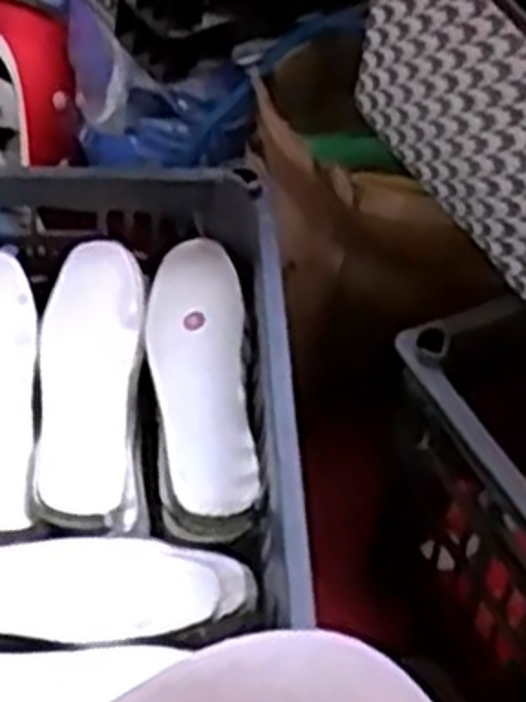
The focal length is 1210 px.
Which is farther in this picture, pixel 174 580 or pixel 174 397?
pixel 174 397

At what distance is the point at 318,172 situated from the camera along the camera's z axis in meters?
0.911

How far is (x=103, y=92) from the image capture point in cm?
105.1

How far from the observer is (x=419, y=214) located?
0.865 meters

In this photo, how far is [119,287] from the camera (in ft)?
2.819

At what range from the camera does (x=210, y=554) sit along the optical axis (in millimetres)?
747

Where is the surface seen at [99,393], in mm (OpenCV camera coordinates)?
(-109, 28, 812)

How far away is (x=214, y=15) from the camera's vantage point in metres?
0.905

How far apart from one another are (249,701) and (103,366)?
463 millimetres

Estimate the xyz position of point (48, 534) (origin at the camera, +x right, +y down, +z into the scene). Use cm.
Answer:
(-13.1, 11.0, 75.2)

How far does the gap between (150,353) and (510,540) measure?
0.268 meters

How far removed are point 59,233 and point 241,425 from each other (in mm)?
213

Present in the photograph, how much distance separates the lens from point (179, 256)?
0.891 m

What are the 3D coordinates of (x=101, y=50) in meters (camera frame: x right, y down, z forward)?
(-0.144, -0.267, 1.054)

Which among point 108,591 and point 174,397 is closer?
point 108,591

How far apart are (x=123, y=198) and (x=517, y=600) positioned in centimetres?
38.4

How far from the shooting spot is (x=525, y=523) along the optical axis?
73.3 cm

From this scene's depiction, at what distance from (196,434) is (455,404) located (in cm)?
16.7

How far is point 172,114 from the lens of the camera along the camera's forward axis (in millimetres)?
1067

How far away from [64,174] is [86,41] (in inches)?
9.08
